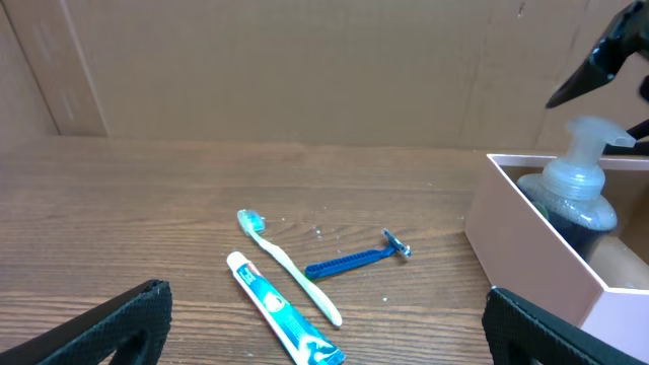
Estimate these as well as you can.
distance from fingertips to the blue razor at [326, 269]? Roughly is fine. about 23 cm
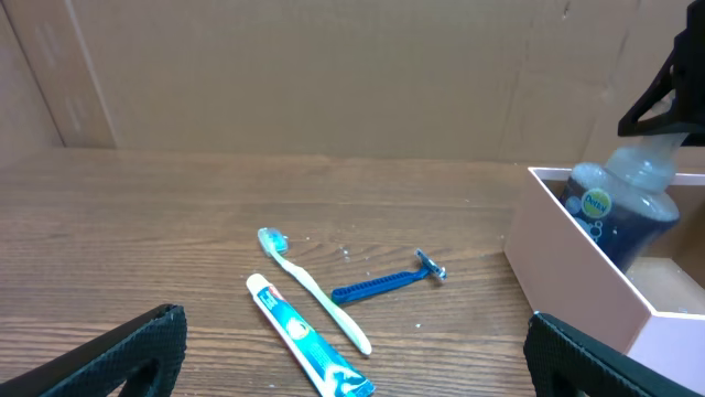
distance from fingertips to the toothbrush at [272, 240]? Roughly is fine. about 30 cm
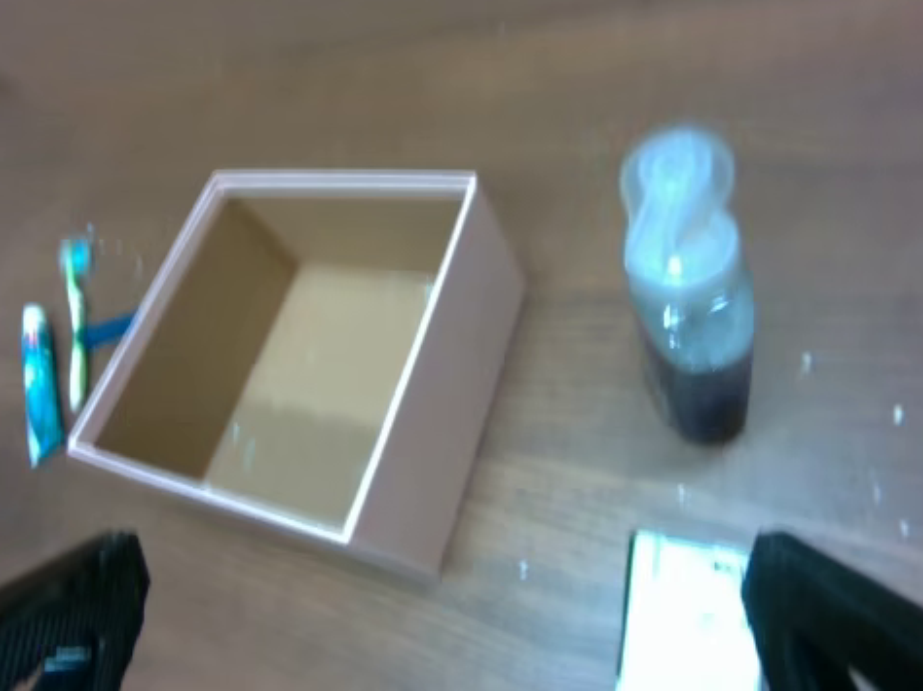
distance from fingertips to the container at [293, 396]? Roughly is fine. about 34 cm
